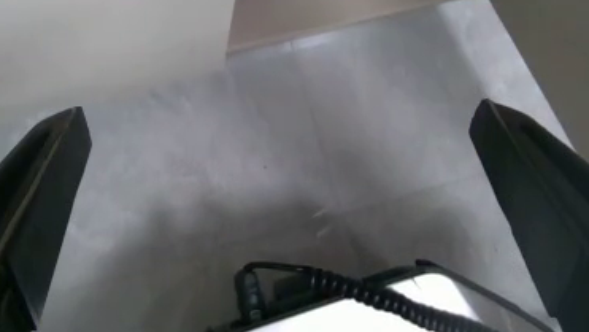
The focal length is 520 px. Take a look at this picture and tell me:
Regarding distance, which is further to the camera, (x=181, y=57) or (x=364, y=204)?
(x=364, y=204)

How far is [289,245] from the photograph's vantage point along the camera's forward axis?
727mm

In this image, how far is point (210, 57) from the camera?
0.569 metres

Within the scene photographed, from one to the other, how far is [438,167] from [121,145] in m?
0.455

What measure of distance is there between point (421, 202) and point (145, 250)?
395mm

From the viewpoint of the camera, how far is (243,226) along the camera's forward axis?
717mm

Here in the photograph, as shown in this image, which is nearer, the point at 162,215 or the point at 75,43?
the point at 75,43

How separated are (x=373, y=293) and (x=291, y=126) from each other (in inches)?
12.42

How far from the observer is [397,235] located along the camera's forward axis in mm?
757

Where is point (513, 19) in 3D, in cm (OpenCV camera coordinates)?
(27.6, -18.6, 67.4)

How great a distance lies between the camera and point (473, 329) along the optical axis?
0.513m

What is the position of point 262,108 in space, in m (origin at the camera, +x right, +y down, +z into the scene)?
(-0.046, -0.082, 0.738)

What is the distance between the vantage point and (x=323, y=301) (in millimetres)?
498

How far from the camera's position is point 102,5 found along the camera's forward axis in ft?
1.165

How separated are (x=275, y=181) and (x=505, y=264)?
35.5cm

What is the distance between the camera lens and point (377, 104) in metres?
0.769

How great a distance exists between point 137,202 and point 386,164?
35.6 centimetres

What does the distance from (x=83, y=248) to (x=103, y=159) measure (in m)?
0.122

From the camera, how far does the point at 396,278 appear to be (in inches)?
20.17

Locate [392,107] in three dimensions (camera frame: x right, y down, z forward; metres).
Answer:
(0.142, -0.087, 0.773)

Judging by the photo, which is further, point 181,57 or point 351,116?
point 351,116
